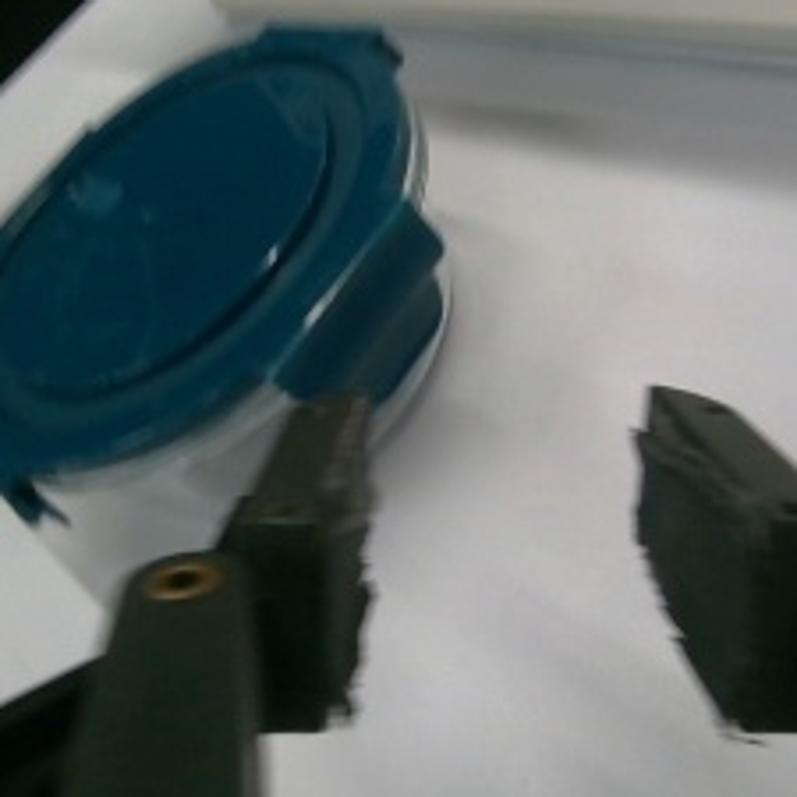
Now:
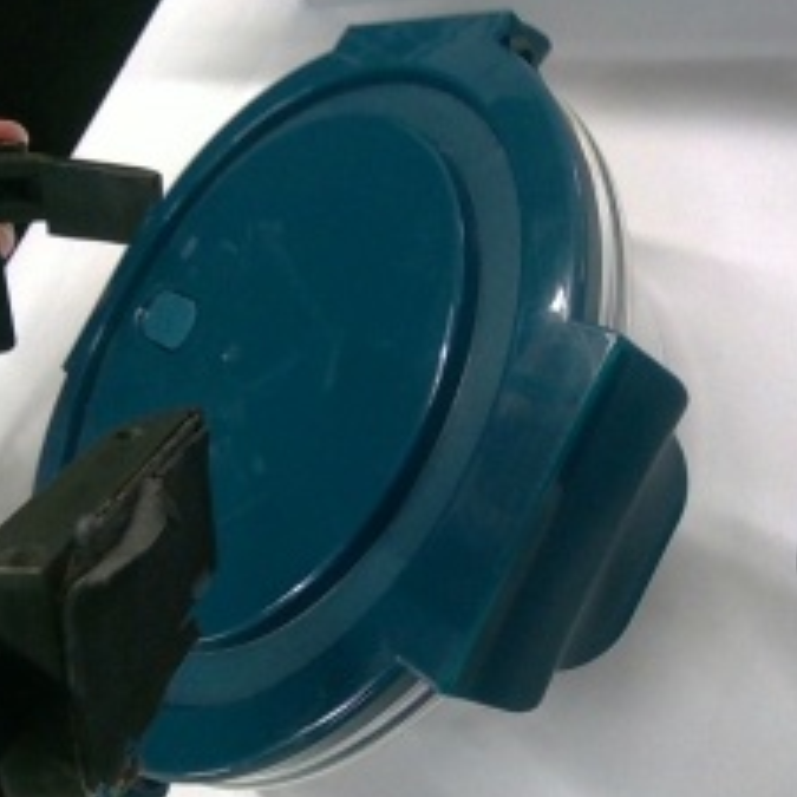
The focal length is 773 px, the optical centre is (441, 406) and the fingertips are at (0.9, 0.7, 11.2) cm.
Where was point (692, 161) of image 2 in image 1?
[493, 170]
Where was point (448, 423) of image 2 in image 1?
[301, 243]
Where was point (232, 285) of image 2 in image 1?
[154, 173]
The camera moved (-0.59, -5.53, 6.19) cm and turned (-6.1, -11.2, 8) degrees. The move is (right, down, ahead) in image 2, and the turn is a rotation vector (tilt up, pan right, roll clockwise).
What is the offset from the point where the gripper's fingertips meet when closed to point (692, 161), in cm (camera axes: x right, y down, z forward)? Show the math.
In image 1: (493, 170)
Lens distortion: small
Without the rotation = (493, 170) rotated by (6.1, 11.2, -8) degrees = (611, 52)
Disparity in y = 52 - 161 = -109 px
Pixels from centre = 52 - 406 = -354 px
Depth = (focal length × move down - pixels from centre × move ahead) / disparity = (773 × (-5.53) - (-354) × 6.19) / (-109) = (-4274.69 - (-2191.26)) / (-109) = -2083.43 / (-109) = 19.1 cm
Right of the camera = (x - centre x) × depth / focal length = (692 - 441) × 19.1 / 773 = 6.2 cm
Down from the camera = (y - centre y) × depth / focal length = (161 - 406) × 19.1 / 773 = -6.1 cm
From the fingertips = (right, down, depth) - fingertips = (6.2, -6.1, 19.1) - (0.9, 0.7, 11.2) = (5.3, -6.8, 7.9) cm
Would closing now pinch that exact spot? no
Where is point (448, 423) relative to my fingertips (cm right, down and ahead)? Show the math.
In image 1: (301, 243)
Lens distortion: small
Without the rotation = (301, 243) rotated by (6.1, 11.2, -8) degrees = (424, 170)
Disparity in y = 170 - 423 = -253 px
Pixels from centre = 170 - 406 = -236 px
Depth = (focal length × move down - pixels from centre × move ahead) / disparity = (773 × (-5.53) - (-236) × 6.19) / (-253) = (-4274.69 - (-1460.84)) / (-253) = -2813.85 / (-253) = 11.1 cm
Right of the camera = (x - centre x) × depth / focal length = (448 - 441) × 11.1 / 773 = 0.1 cm
Down from the camera = (y - centre y) × depth / focal length = (423 - 406) × 11.1 / 773 = 0.2 cm
From the fingertips = (right, down, depth) - fingertips = (0.1, 0.2, 11.1) - (0.9, 0.7, 11.2) = (-0.8, -0.5, -0.1) cm
Would closing now pinch that exact spot? yes
